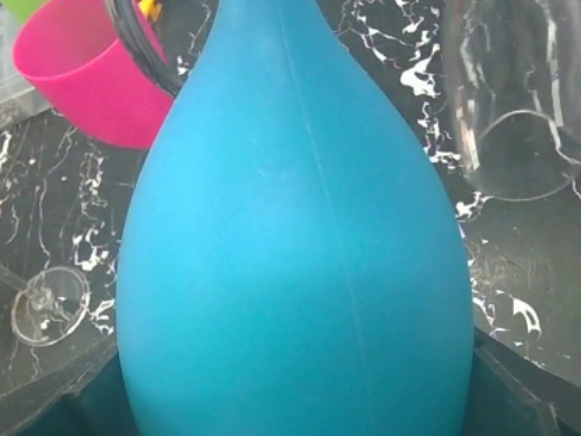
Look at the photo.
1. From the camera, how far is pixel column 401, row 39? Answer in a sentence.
Pixel column 401, row 39 lies at roughly 53.3 centimeters from the camera.
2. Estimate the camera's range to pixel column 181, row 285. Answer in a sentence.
From where the picture was taken, pixel column 181, row 285 is about 9.1 centimeters away.
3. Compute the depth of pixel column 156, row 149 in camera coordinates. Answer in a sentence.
Pixel column 156, row 149 has a depth from the camera of 10.1 centimeters.
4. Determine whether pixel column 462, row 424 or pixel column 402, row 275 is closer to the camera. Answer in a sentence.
Between pixel column 402, row 275 and pixel column 462, row 424, the nearer to the camera turns out to be pixel column 402, row 275.
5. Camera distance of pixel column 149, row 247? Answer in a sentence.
Pixel column 149, row 247 sits 9.6 centimeters from the camera.
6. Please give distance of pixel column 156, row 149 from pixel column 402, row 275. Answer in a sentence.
Measured point to point, pixel column 156, row 149 and pixel column 402, row 275 are 4.5 centimeters apart.
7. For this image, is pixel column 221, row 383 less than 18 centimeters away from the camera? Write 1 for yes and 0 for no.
1
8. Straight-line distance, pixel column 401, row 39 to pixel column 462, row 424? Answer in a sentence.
Going straight from pixel column 401, row 39 to pixel column 462, row 424 covers 46.7 centimeters.
